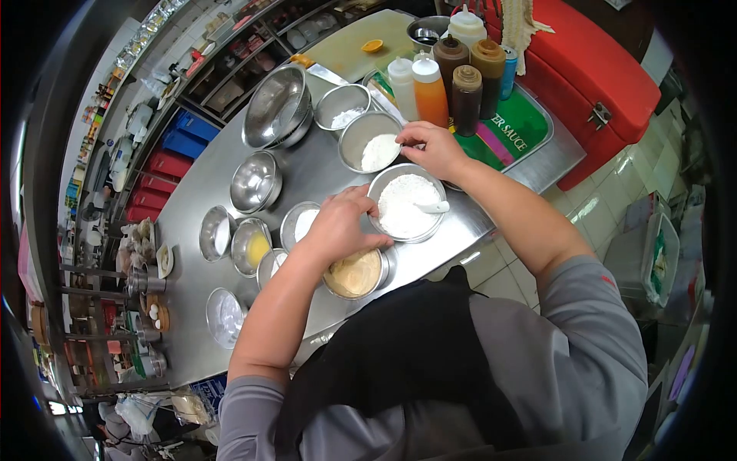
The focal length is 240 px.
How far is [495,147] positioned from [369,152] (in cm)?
29.3

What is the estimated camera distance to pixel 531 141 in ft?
1.315

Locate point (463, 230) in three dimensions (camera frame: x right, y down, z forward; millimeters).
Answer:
(251, -13, 535)

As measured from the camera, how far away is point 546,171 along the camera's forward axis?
388 mm

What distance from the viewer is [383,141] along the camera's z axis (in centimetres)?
50.8

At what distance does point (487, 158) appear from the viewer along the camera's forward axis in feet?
1.501

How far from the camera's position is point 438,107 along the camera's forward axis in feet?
1.363

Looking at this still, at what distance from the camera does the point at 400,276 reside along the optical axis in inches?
19.38

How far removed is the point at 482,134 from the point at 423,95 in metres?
0.176

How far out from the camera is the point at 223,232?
65.4cm

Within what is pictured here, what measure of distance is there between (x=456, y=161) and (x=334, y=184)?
0.324m

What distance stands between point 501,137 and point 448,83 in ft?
0.625

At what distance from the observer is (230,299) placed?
0.608 m

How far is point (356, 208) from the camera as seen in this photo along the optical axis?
1.177 ft

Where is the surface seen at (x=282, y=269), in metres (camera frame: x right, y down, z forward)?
(-0.110, 0.048, 0.323)

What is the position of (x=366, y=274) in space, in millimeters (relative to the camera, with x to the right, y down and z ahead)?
(12, 73, 453)

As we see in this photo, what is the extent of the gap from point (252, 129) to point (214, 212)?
0.278 meters
